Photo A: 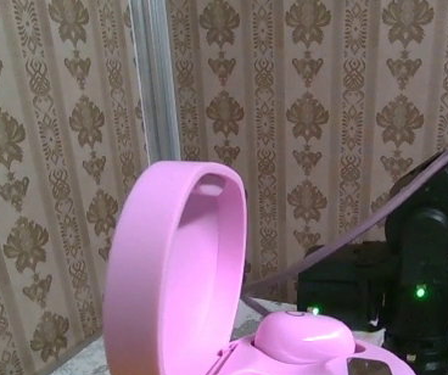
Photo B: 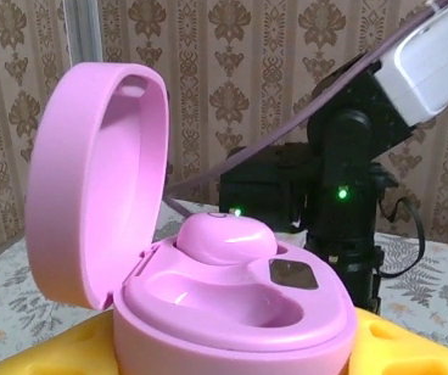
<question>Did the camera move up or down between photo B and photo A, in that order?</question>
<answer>Up</answer>
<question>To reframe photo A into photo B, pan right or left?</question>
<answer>Right</answer>
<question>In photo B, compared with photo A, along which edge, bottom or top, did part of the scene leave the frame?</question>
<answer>Top</answer>
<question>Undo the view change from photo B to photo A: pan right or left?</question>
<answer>Right</answer>
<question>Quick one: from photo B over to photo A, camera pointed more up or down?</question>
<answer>Up</answer>
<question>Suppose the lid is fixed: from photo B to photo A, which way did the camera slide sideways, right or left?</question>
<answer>Left</answer>
